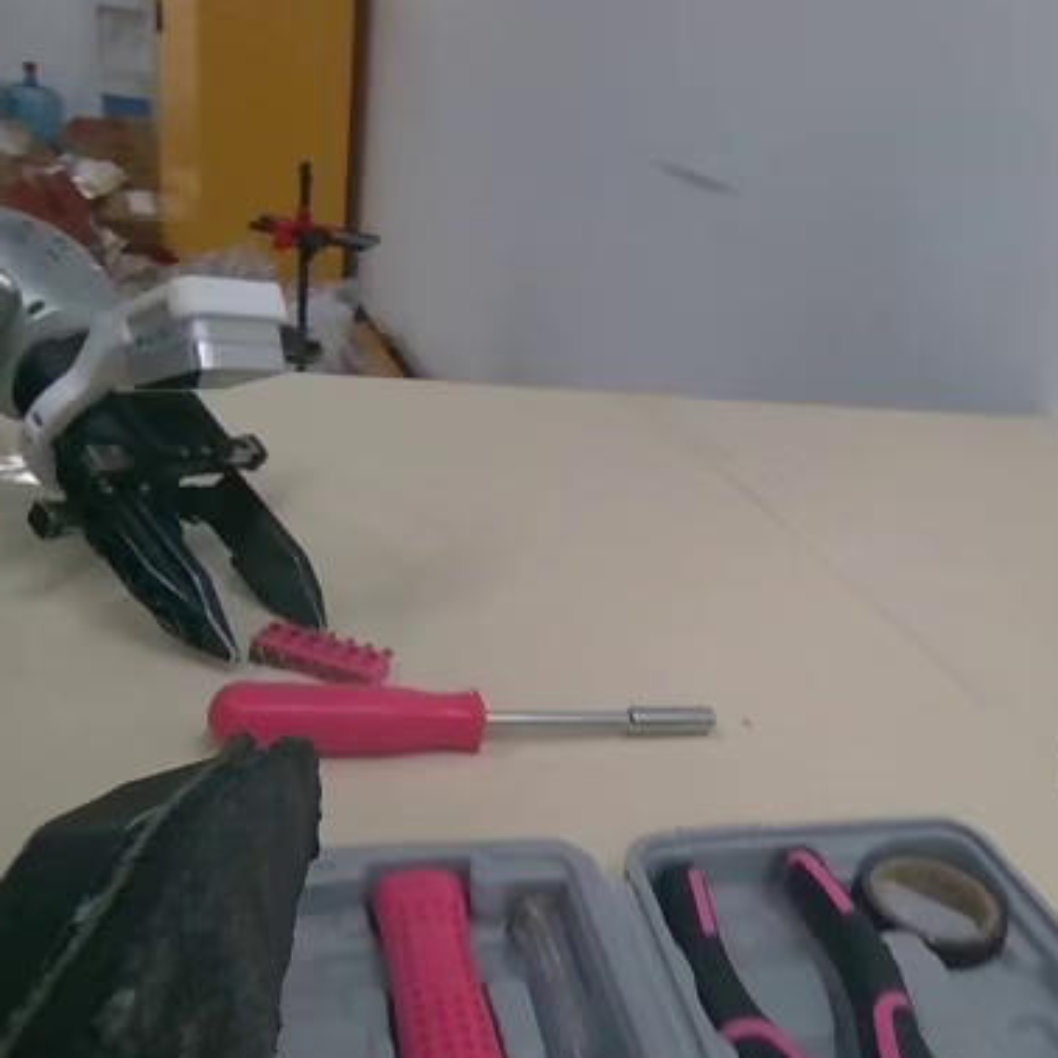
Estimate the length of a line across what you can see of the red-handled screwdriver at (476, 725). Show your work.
True size ~ 16.7 cm
Edges: (208, 716), (698, 734)
Size in pixels = sqrt((698 - 208)**2 + (734 - 716)**2) = 490 px
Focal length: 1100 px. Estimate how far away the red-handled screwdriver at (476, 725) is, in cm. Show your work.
Depth = focal length * true size / size in pixels = 1100 * 16.7 / 490 = 37.5 cm
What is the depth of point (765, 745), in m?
0.40
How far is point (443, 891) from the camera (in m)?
0.28
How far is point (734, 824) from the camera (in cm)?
32.3
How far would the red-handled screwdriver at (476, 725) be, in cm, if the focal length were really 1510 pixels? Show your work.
Depth = focal length * true size / size in pixels = 1510 * 16.7 / 490 = 51.5 cm
